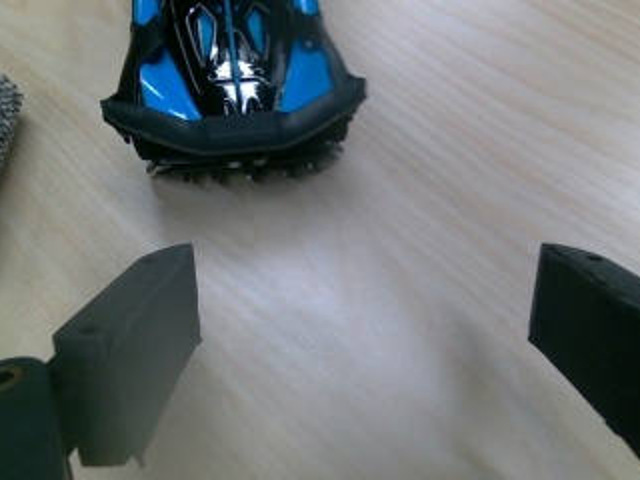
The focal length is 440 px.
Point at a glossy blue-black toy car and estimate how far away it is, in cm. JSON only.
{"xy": [239, 97], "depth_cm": 12.0}
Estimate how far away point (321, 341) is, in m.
0.12
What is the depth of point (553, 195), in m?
0.14
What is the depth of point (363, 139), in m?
0.15
